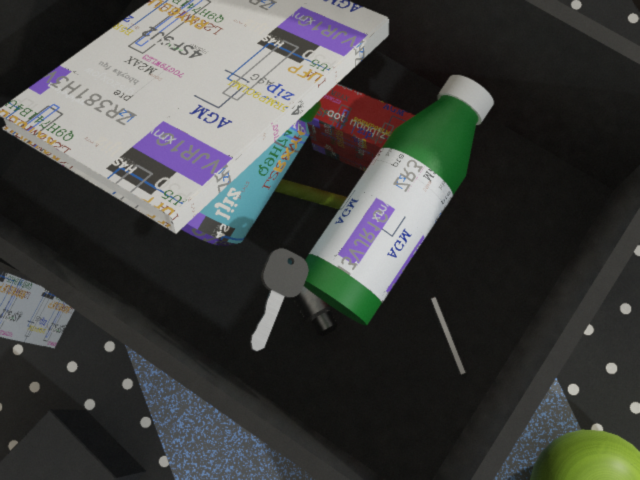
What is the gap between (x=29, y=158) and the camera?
2.002 ft

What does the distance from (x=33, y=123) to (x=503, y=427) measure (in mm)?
271

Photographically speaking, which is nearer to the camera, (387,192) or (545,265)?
(387,192)

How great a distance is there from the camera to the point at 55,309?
558mm

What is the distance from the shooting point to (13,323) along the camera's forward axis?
510 mm

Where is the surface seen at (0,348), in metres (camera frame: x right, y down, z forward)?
(-0.219, 0.074, 0.587)

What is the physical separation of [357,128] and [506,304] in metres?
0.155

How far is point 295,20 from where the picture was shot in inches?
18.71

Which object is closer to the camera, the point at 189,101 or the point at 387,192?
the point at 189,101

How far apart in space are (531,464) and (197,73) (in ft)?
1.052

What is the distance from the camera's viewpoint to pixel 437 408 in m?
0.556

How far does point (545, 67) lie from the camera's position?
1.576 feet

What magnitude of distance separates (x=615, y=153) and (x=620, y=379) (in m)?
0.147

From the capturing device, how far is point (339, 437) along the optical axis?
1.826 feet

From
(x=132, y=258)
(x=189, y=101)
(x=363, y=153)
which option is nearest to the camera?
(x=189, y=101)

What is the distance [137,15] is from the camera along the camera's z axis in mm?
482

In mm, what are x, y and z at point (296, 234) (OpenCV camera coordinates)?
(-16, -4, 586)
